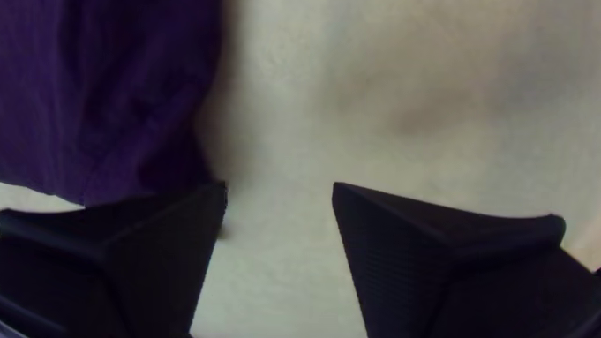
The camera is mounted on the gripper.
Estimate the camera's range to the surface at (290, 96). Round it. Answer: 14 cm.
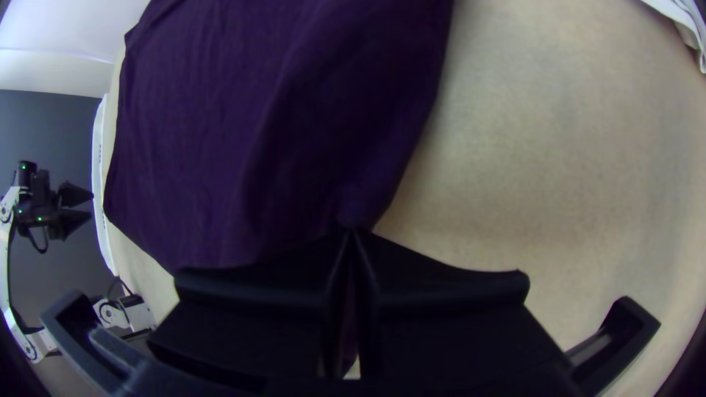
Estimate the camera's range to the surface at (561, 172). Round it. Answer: 9 cm.
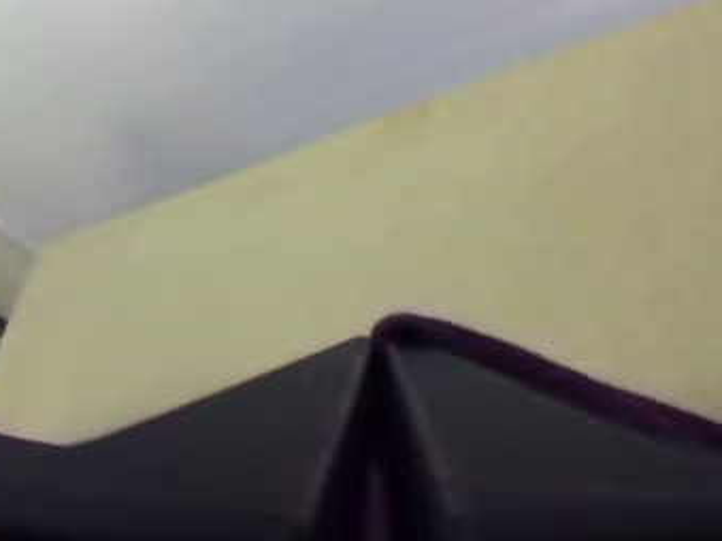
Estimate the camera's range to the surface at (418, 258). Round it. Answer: 43 cm.
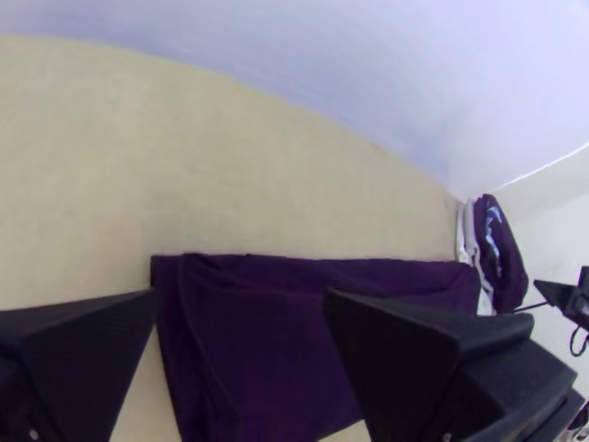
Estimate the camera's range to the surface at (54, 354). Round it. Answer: 4 cm.
